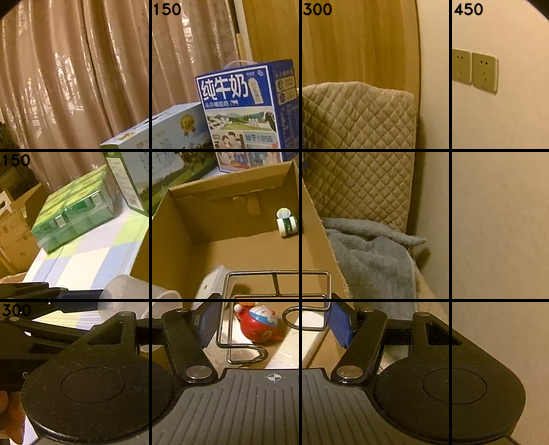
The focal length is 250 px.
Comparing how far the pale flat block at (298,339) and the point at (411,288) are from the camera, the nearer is the pale flat block at (298,339).
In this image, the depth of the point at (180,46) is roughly 105.0 centimetres.
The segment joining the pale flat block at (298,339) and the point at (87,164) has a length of 184.1 centimetres.
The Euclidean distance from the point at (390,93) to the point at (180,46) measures 115.7 centimetres.
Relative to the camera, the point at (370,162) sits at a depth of 67.8 centimetres.
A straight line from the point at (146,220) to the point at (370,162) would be 62.1 centimetres long.
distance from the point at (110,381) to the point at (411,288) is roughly 70.8 centimetres
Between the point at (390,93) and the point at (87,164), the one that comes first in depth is the point at (390,93).
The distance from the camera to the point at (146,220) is 57.8 centimetres.
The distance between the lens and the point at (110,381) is 4.6 centimetres.
